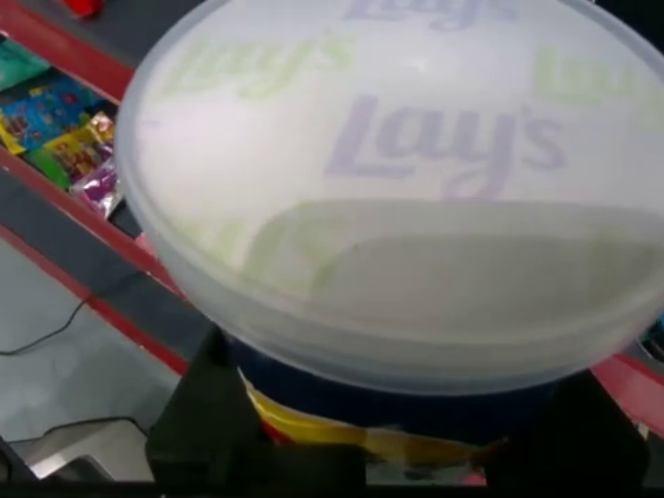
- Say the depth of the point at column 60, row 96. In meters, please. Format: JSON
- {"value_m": 0.945}
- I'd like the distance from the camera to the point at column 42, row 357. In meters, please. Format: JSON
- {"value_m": 1.192}
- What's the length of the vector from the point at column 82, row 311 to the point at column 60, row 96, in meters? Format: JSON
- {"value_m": 0.588}
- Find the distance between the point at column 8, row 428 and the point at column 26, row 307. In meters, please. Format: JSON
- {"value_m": 0.311}
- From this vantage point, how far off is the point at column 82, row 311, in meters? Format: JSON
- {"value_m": 1.247}
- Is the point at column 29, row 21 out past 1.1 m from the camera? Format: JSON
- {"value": false}
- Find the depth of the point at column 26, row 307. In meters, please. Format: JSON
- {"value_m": 1.249}
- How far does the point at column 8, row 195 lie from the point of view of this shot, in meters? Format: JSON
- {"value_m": 1.296}
